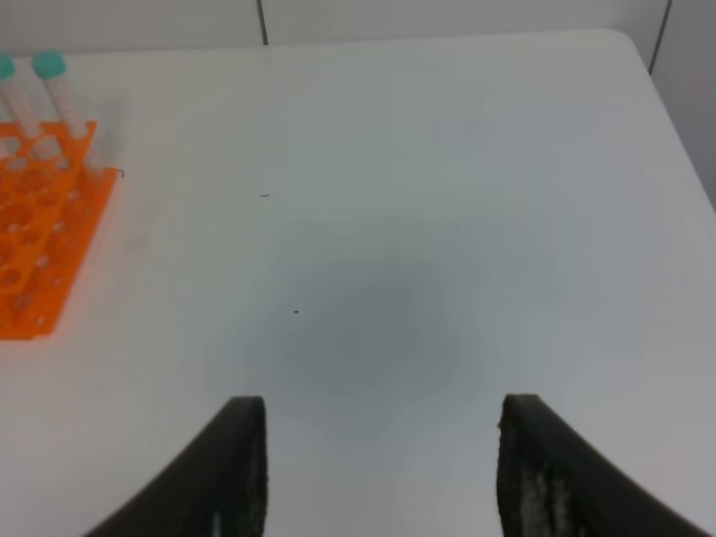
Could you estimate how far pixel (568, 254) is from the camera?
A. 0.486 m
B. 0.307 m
A. 0.486 m
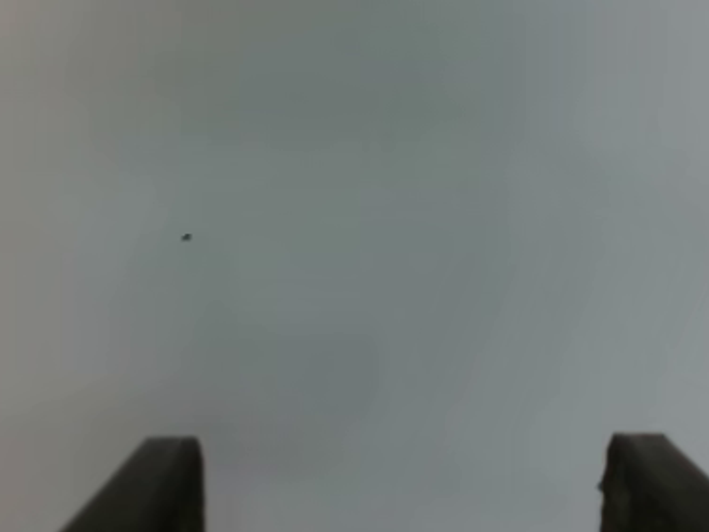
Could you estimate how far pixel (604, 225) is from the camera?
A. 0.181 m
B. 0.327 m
B. 0.327 m
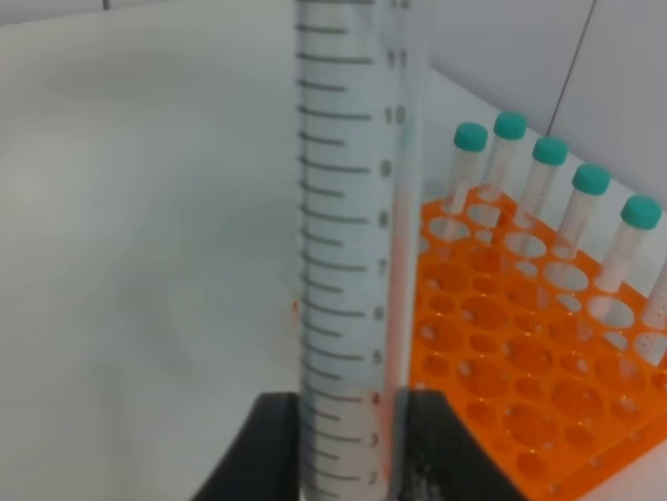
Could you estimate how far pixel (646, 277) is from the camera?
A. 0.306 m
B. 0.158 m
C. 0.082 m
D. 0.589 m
D. 0.589 m
